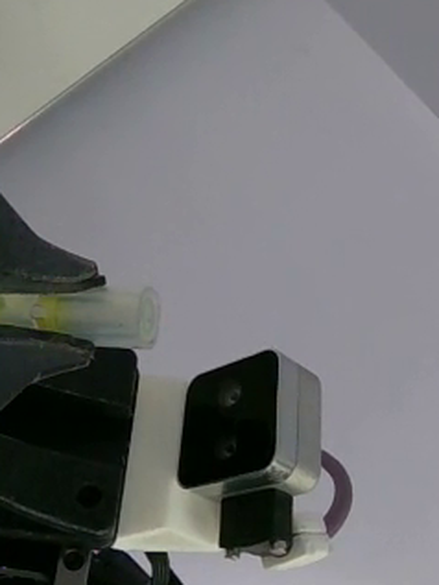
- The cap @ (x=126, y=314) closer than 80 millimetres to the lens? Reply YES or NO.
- NO
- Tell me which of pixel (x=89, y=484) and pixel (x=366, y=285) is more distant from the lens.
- pixel (x=366, y=285)
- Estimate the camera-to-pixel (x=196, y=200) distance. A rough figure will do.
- about 831 millimetres
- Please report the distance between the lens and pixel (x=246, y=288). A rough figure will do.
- about 807 millimetres
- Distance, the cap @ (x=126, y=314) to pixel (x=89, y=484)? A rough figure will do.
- about 89 millimetres
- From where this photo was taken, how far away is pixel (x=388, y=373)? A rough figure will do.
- about 785 millimetres
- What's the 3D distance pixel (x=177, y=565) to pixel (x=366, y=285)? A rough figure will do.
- about 363 millimetres
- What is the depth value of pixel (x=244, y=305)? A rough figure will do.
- about 802 millimetres
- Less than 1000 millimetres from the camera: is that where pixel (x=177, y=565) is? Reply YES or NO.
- YES
